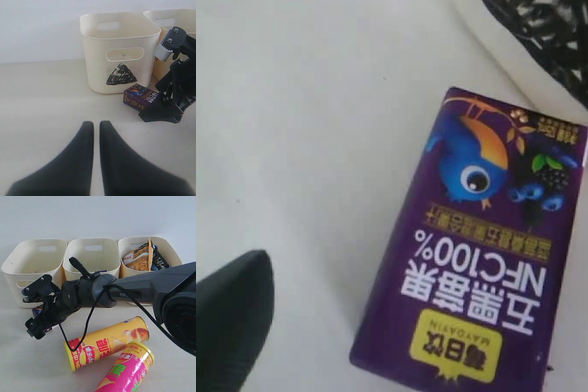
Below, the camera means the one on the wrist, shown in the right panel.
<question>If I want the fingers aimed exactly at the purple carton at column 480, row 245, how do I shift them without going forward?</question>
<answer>right: 0.3in, up: 0.4in</answer>
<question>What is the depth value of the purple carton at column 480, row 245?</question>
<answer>4.7in</answer>
